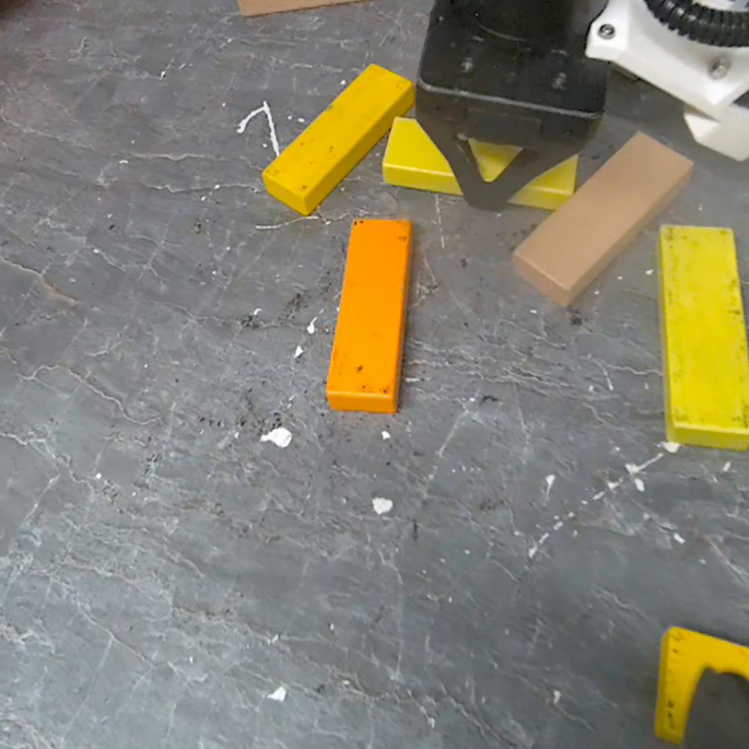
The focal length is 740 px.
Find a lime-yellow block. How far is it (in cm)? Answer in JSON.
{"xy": [413, 165], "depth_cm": 34.8}
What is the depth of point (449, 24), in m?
0.265
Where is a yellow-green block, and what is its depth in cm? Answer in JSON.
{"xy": [304, 175], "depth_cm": 36.7}
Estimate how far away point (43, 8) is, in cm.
51.4
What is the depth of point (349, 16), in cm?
45.4
